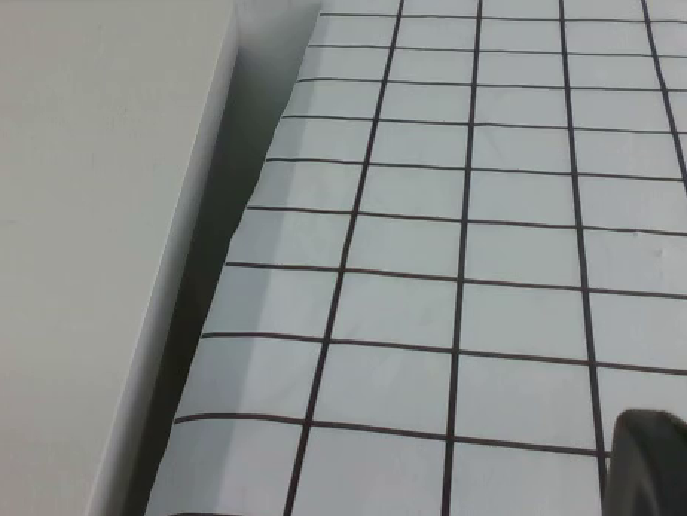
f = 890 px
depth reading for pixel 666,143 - 43.9 cm
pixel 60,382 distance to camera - 33.4 cm
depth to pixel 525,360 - 33.2 cm
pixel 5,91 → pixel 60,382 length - 23.9 cm
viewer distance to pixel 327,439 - 30.7 cm
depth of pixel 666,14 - 54.0 cm
